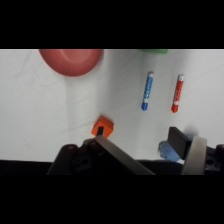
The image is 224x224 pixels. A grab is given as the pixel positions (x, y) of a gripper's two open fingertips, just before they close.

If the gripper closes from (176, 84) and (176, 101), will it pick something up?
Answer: No

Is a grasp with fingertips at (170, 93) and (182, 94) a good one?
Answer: Yes

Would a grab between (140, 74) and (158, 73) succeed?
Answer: No

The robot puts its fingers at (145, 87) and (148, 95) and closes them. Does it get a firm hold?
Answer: No

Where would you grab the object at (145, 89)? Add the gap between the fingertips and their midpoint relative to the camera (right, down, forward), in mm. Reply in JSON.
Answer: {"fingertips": [[140, 91], [152, 93]], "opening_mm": 38, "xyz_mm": [113, -70, 402]}

